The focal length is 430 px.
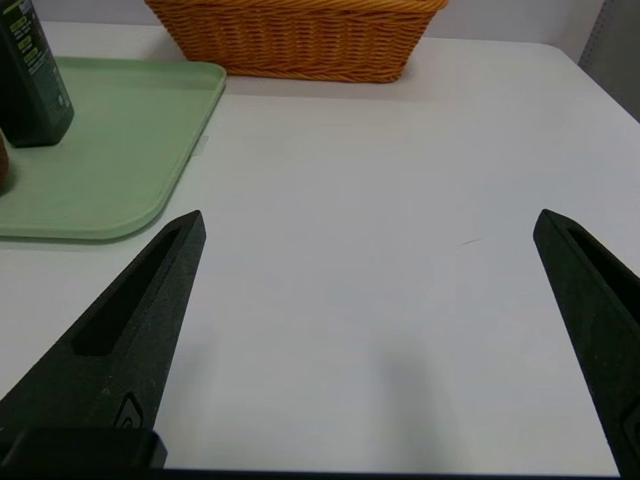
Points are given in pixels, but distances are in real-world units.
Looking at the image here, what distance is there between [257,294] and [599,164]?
11.69 inches

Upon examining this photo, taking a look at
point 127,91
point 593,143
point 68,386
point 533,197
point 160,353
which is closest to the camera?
point 68,386

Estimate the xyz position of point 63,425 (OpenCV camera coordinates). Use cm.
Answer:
(-3.5, 2.6, 6.0)

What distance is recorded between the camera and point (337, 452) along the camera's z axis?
0.18 meters

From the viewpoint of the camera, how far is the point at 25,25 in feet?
1.01

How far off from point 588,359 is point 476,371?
121mm

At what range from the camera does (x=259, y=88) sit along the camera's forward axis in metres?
0.44

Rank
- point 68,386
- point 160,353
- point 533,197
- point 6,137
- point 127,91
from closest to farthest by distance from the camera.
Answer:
point 68,386
point 160,353
point 533,197
point 6,137
point 127,91

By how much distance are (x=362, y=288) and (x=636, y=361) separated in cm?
17.1

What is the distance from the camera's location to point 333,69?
44.1cm

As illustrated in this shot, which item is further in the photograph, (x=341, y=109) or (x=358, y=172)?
(x=341, y=109)

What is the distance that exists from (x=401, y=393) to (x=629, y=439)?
0.13 metres

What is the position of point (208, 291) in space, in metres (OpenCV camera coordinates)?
(-0.061, 0.028, 0.239)

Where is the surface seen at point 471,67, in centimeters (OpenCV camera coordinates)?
(17.5, -20.0, 49.6)

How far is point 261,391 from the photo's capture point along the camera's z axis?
196 millimetres

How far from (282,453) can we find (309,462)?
12 mm

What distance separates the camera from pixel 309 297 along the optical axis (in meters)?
0.24

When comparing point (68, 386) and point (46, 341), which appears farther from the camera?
point (46, 341)

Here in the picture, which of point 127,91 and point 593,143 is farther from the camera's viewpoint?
point 127,91

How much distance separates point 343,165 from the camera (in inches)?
13.20

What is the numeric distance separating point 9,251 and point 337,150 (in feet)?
0.76

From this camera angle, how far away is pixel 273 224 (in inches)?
11.10

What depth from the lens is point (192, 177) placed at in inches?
12.55
